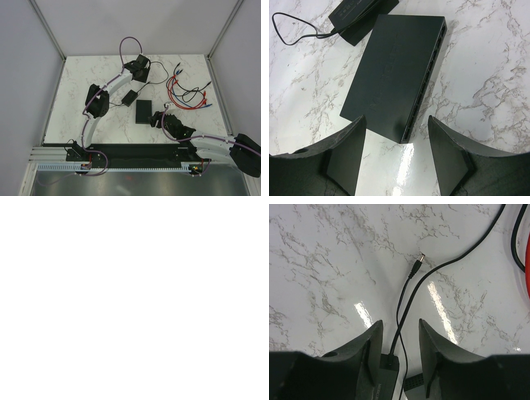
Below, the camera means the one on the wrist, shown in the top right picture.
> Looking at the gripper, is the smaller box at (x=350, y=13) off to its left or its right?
Left
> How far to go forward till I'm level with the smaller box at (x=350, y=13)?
Approximately 7.0 inches
